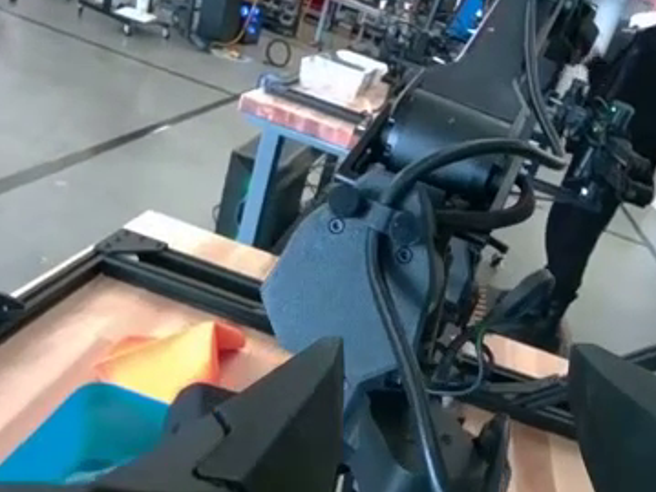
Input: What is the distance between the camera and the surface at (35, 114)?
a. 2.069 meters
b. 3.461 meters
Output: b
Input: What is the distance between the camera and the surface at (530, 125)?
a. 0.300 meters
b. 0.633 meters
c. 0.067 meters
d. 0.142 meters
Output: a
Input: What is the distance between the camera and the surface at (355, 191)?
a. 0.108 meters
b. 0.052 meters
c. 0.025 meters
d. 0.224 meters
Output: d
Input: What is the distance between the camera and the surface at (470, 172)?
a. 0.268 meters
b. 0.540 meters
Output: a
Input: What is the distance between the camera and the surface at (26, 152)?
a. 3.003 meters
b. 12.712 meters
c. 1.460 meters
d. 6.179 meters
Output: a
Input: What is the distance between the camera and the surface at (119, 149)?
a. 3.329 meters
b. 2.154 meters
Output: a
